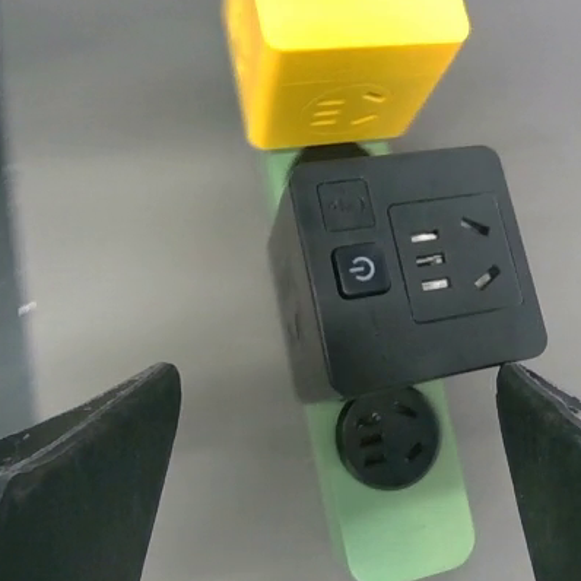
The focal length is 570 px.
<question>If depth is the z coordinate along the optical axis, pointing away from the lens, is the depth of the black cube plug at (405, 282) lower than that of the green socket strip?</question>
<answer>Yes.</answer>
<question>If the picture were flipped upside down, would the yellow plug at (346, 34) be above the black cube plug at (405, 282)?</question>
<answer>No.</answer>
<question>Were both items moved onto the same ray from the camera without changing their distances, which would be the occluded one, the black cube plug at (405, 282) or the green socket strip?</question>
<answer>The green socket strip.</answer>
